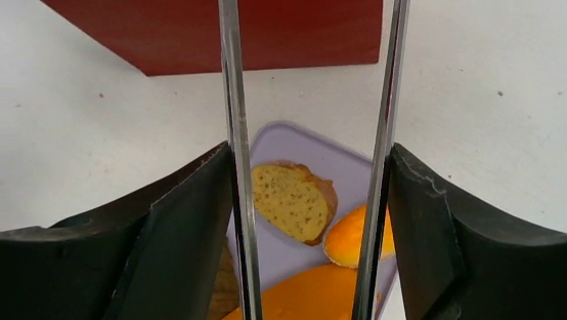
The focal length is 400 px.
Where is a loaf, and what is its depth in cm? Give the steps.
Position in the image: (297, 201)
Edge pixels: (275, 226), (306, 168)
Size in the image = √((306 − 275)² + (226 − 168)²) = 66 px
Real size ≈ 7.5 cm
Distance = focal length × real size ÷ size in the image = 400 × 7.5 ÷ 66 = 45.5 cm
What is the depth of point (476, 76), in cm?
51.6
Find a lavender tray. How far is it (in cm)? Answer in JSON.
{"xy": [285, 257], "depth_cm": 46.6}
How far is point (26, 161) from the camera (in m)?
0.527
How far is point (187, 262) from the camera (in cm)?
9.8
